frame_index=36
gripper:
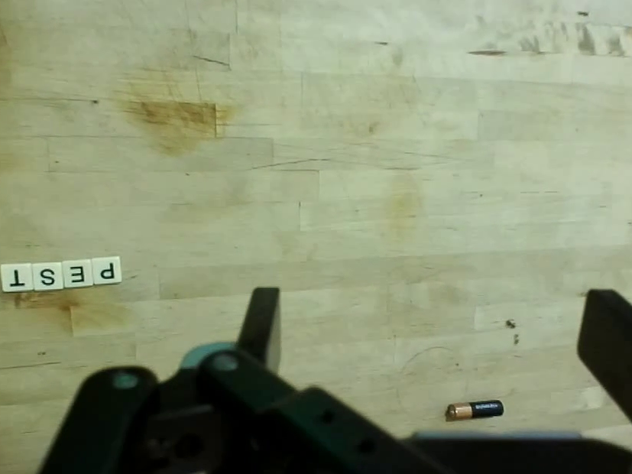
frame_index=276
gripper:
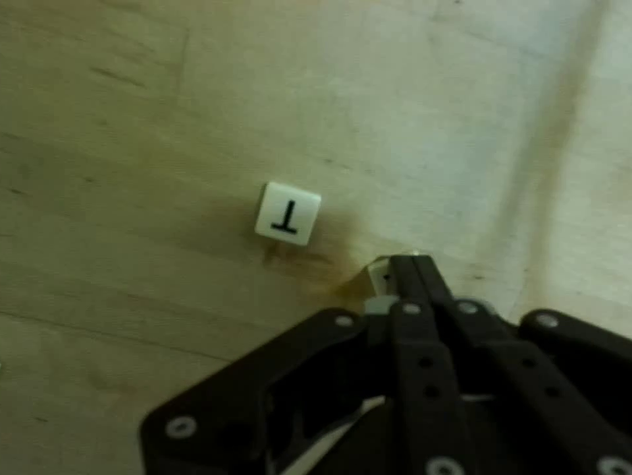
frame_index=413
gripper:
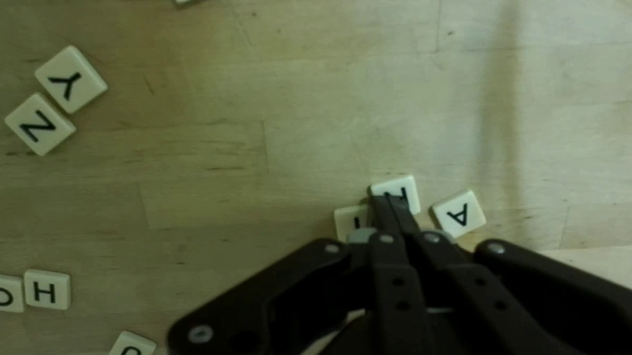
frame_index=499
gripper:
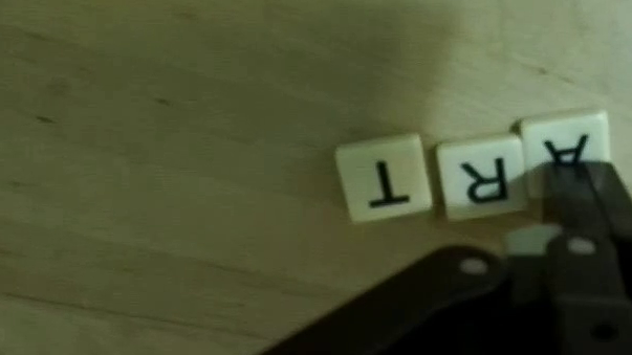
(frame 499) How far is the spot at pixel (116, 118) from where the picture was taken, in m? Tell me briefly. About 0.170 m.
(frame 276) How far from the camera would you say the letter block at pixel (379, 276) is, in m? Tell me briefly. Somewhere near 0.175 m.
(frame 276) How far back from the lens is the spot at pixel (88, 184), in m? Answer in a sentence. That's 0.162 m.
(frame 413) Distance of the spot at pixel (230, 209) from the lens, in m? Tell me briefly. Around 0.173 m.
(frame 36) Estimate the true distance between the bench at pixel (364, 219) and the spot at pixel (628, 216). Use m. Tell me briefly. Roughly 0.254 m.
